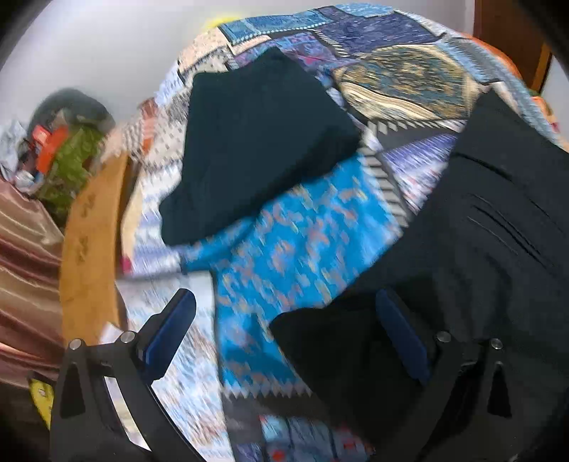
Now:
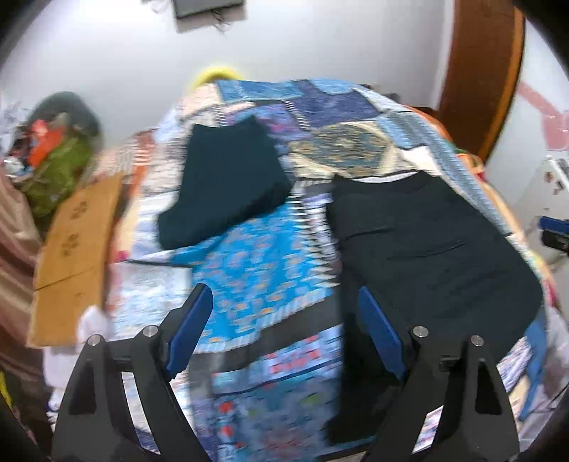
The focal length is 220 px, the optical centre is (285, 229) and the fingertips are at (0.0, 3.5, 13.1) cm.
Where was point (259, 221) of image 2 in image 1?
[311, 190]
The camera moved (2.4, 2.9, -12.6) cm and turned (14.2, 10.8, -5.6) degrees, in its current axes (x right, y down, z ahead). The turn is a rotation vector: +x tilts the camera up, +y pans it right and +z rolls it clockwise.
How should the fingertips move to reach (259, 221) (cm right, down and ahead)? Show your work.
Match in image 1: (311, 190)
Lens distortion: small
Corrected for the turn = (311, 190) rotated by (-14.2, -10.8, 5.6) degrees = (270, 246)
Disparity in y = 246 − 221 = 25 px
Pixels from centre = 246 − 229 = 17 px
Depth = (focal length × move down − pixels from centre × move ahead) ÷ disparity = (220 × 2.9 − 17 × (-12.6)) ÷ 25 = (638 − (-214.2)) ÷ 25 = 852.2 ÷ 25 = 34.1 cm
Right of the camera = (x − centre x) × depth ÷ focal length = (259 − 285) × 34.1 ÷ 220 = -4.0 cm
Down from the camera = (y − centre y) × depth ÷ focal length = (221 − 229) × 34.1 ÷ 220 = -1.2 cm
From the fingertips = (right, down, depth) − fingertips = (-4.0, -1.2, 34.1) − (0.0, 3.5, 13.1) = (-4.0, -4.7, 21.0) cm
Is that point where the fingertips would close? no
